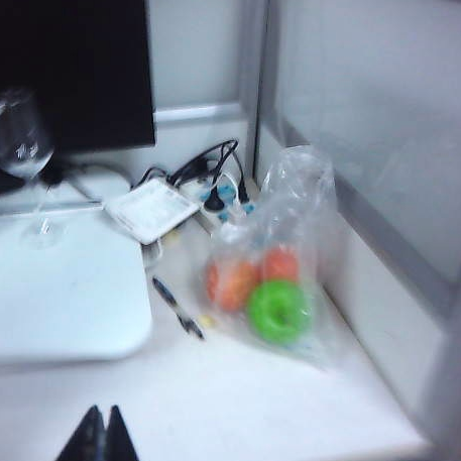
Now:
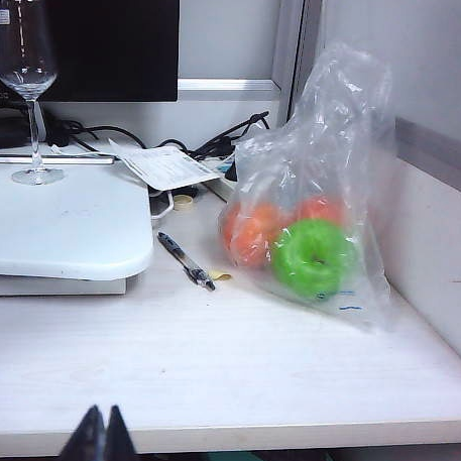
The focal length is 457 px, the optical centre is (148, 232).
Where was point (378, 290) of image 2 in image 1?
[328, 339]
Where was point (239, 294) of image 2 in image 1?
[224, 340]
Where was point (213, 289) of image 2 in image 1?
[203, 339]
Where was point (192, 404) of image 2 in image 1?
[194, 457]
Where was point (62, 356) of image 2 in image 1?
hidden
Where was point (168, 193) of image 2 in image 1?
[157, 239]
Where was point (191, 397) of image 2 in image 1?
[193, 451]
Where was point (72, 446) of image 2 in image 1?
on the gripper
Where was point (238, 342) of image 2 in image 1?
[225, 393]
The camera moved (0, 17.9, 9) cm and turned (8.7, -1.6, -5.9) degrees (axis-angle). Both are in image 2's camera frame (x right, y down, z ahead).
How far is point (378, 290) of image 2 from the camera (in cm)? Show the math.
In image 1: (328, 339)
Lens distortion: small
With the camera's turn undone = (328, 339) rotated by (-8.7, 1.6, 5.9) degrees = (336, 437)
Parallax in y = 437 - 290 = 147 px
Pixels from centre = 437 - 232 = 205 px
Depth = (focal length · move down - pixels from centre · move ahead) / parallax = (457 · 17.9 - 205 · 9) / 147 = (8180.3 - 1845) / 147 = 6335.3 / 147 = 43.1 cm
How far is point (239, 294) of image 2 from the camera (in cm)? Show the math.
In image 1: (224, 340)
Lens distortion: small
With the camera's turn undone = (224, 340) rotated by (-8.7, 1.6, 5.9) degrees = (226, 426)
Parallax in y = 426 - 294 = 132 px
Pixels from centre = 426 - 232 = 194 px
Depth = (focal length · move down - pixels from centre · move ahead) / parallax = (457 · 17.9 - 194 · 9) / 132 = (8180.3 - 1746) / 132 = 6434.3 / 132 = 48.7 cm
